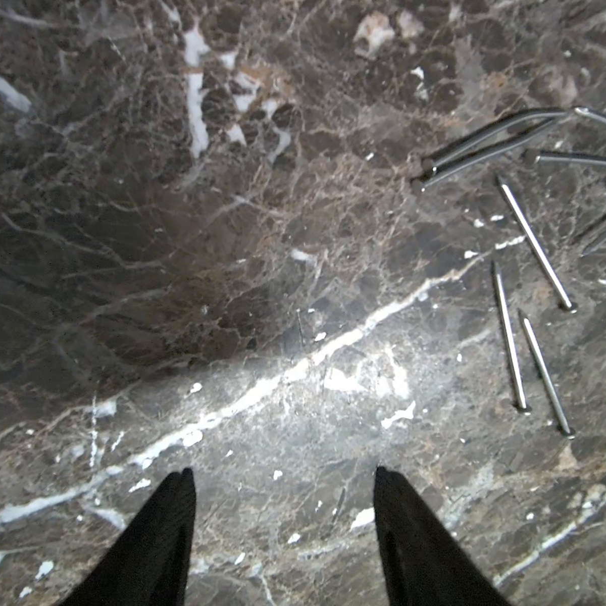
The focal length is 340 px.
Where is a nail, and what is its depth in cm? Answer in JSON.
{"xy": [568, 306], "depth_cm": 16.5}
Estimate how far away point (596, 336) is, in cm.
17.7
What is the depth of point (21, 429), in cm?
12.7
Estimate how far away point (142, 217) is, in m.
0.123
